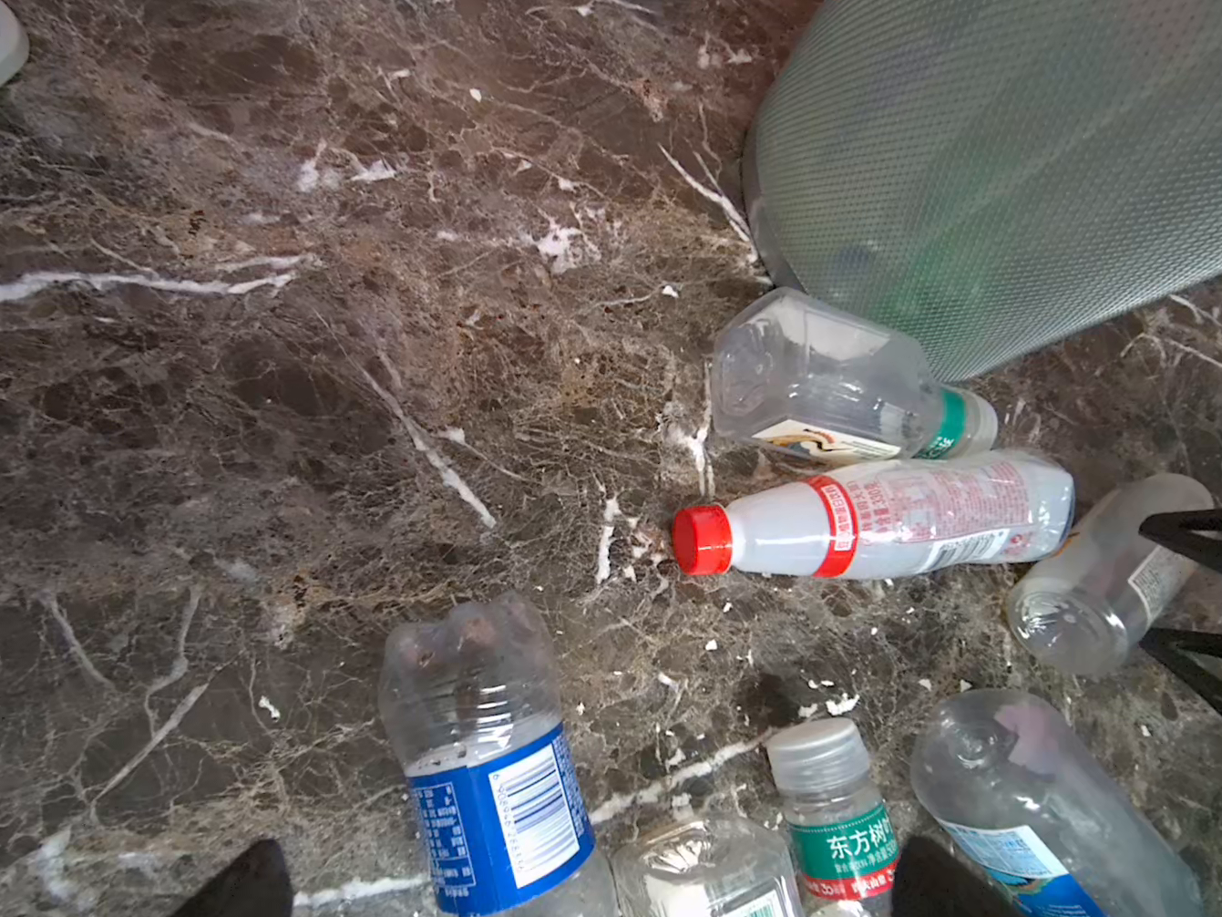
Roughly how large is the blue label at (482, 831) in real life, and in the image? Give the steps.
Actual size ≈ 5.2 cm
Edge pixels: (427, 848), (582, 802)
Size in pixels = √((582 - 427)² + (848 - 802)²) = 162 px
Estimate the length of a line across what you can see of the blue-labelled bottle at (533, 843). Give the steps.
Actual size ≈ 5.4 cm
Edge pixels: (430, 869), (592, 829)
Size in pixels = √((592 - 430)² + (869 - 829)²) = 167 px
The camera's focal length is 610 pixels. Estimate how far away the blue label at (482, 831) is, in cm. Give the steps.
Distance = focal length × actual size / size in pixels = 610 × 5.2 / 162 = 19.6 cm
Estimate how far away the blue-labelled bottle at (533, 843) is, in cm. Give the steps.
Distance = focal length × actual size / size in pixels = 610 × 5.4 / 167 = 19.7 cm
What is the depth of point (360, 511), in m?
0.255
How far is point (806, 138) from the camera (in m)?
0.316
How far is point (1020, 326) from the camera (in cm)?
30.0
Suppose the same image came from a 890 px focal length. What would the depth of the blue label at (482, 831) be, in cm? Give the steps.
Distance = focal length × actual size / size in pixels = 890 × 5.2 / 162 = 28.6 cm
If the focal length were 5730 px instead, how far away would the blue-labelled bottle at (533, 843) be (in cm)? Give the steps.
Distance = focal length × actual size / size in pixels = 5730 × 5.4 / 167 = 185.3 cm
